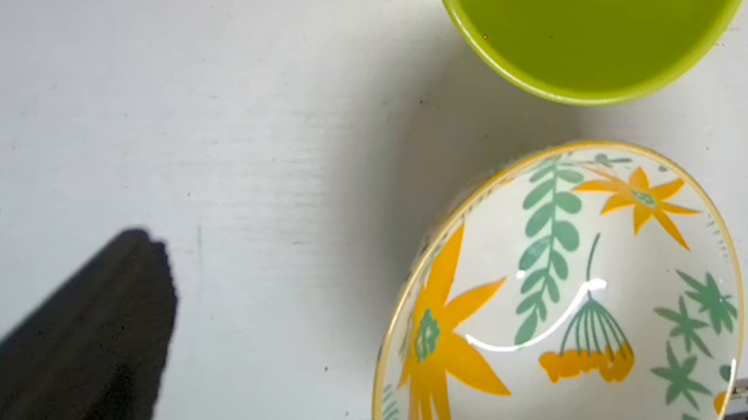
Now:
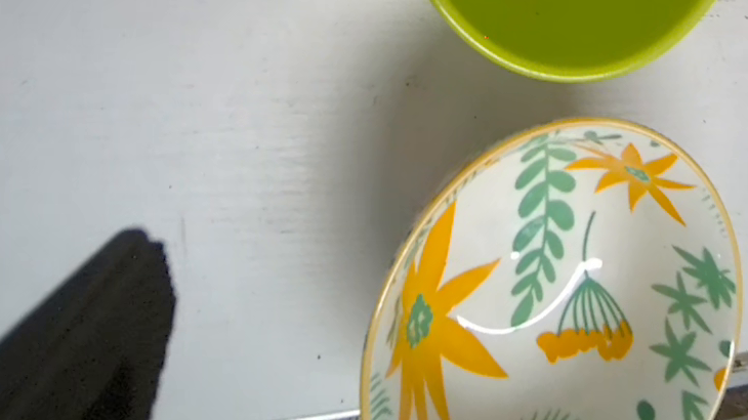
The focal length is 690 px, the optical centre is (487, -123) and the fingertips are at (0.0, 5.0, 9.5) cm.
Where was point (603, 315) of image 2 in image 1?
[605, 336]
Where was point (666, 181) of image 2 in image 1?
[672, 206]
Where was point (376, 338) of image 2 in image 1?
[389, 351]
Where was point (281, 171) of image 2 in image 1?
[297, 183]
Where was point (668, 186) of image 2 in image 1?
[673, 211]
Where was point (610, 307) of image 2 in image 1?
[612, 329]
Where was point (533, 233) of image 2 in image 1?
[539, 252]
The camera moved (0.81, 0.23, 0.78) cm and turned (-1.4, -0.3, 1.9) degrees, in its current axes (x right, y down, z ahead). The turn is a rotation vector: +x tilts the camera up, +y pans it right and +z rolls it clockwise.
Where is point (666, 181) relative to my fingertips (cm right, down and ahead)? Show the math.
In image 1: (672, 206)
Lens distortion: small
With the camera's turn undone = (672, 206) rotated by (1.4, 0.3, -1.9) degrees = (684, 180)
Parallax in x = 684 - 666 = 18 px
Pixels from centre = 684 - 487 = 197 px
Depth = (focal length × move right - pixels from centre × move ahead) / parallax = (690 × 0.81 - 197 × 0.78) / 18 = (558.9 - 153.66) / 18 = 405.24 / 18 = 22.5 cm
Right of the camera ≈ 5.9 cm
Down from the camera ≈ 9.3 cm
Offset = (right, down, depth) - fingertips = (5.9, 9.3, 22.5) - (0.0, 5.0, 9.5) = (5.9, 4.3, 13.0) cm
Would the fingertips close on that exact spot? no
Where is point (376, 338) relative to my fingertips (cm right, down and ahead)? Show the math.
In image 1: (389, 351)
Lens distortion: small
With the camera's turn undone = (389, 351) rotated by (1.4, 0.3, -1.9) degrees = (409, 329)
Parallax in x = 409 - 376 = 33 px
Pixels from centre = 409 - 487 = -78 px
Depth = (focal length × move right - pixels from centre × move ahead) / parallax = (690 × 0.81 - (-78) × 0.78) / 33 = (558.9 - (-60.84)) / 33 = 619.74 / 33 = 18.8 cm
Right of the camera ≈ -3.0 cm
Down from the camera ≈ 11.8 cm
Offset = (right, down, depth) - fingertips = (-3.0, 11.8, 18.8) - (0.0, 5.0, 9.5) = (-3.0, 6.8, 9.3) cm
Would the fingertips close on that exact spot? no
